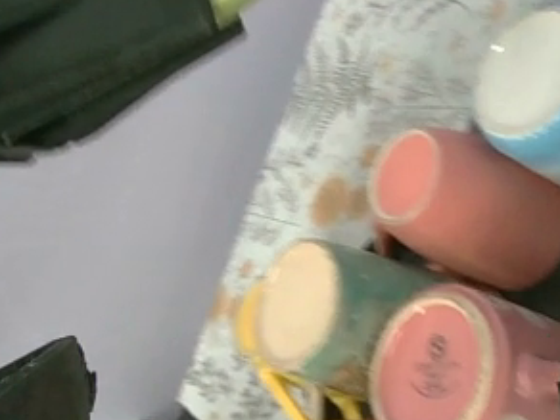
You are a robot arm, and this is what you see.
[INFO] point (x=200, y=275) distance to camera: 0.84 m
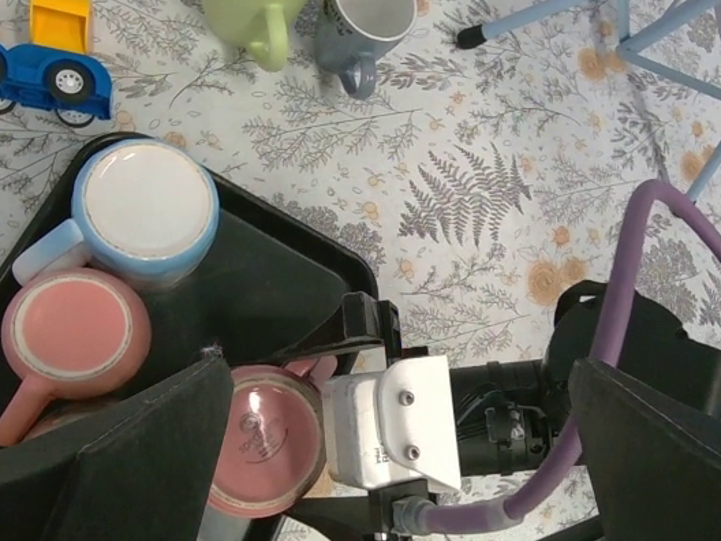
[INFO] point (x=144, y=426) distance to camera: 0.10 m
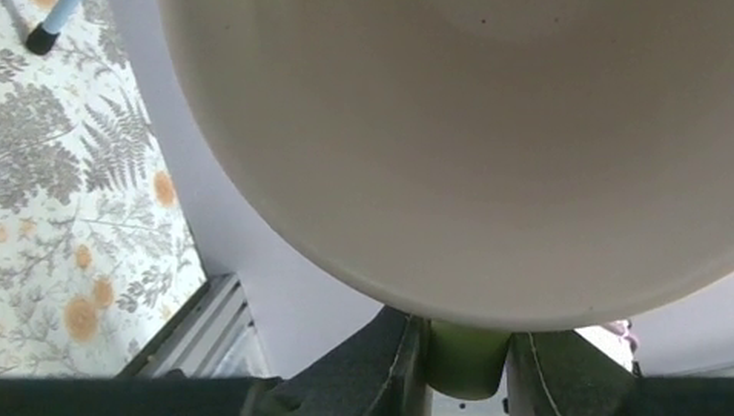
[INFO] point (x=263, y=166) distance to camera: 0.09 m
